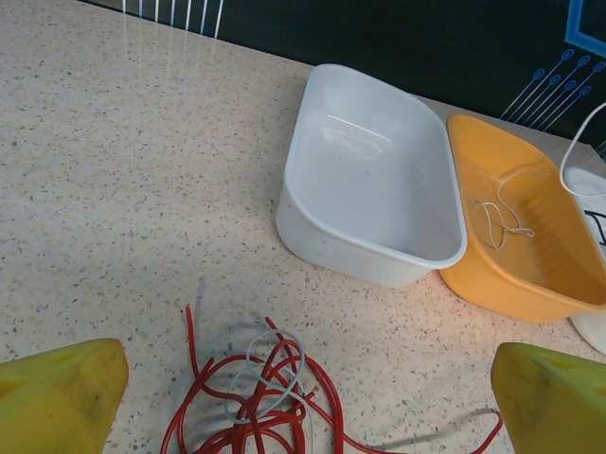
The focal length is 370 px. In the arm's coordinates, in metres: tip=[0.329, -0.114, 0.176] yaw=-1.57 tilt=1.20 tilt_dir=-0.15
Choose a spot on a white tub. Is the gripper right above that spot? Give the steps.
White tub: at (369, 212)
Going straight down, the gripper lands: below the picture
Offset right in the picture ≈ 0.126 m
Offset up in the picture ≈ 0.222 m
Picture right, in the arm's axes = (cos(yaw), sin(yaw)) = (cos(-1.57), sin(-1.57)) = (0.001, -1.000)
Picture up, in the arm's axes = (-sin(yaw), cos(yaw)) = (1.000, 0.001)
Move = offset right × picture right + offset up × picture up = 0.126 × (0.001, -1.000) + 0.222 × (1.000, 0.001) = (0.222, -0.126) m
New position = tip + move = (0.329, -0.114) + (0.222, -0.126) = (0.551, -0.240) m
Length of the move = √(0.222² + (-0.126)²) = 0.255 m
Lined up (within 0.02 m)? 0.255 ≥ 0.02, so no
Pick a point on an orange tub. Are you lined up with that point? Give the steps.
Orange tub: at (518, 278)
Going straight down, the gripper lands: below the picture
Offset right in the picture ≈ 0.218 m
Offset up in the picture ≈ 0.128 m
Picture right, in the arm's axes = (cos(yaw), sin(yaw)) = (cos(-1.57), sin(-1.57)) = (0.001, -1.000)
Picture up, in the arm's axes = (-sin(yaw), cos(yaw)) = (1.000, 0.001)
Move = offset right × picture right + offset up × picture up = 0.218 × (0.001, -1.000) + 0.128 × (1.000, 0.001) = (0.128, -0.218) m
New position = tip + move = (0.329, -0.114) + (0.128, -0.218) = (0.457, -0.332) m
Length of the move = √(0.128² + (-0.218)²) = 0.253 m
Lined up (within 0.02 m)? 0.253 ≥ 0.02, so no
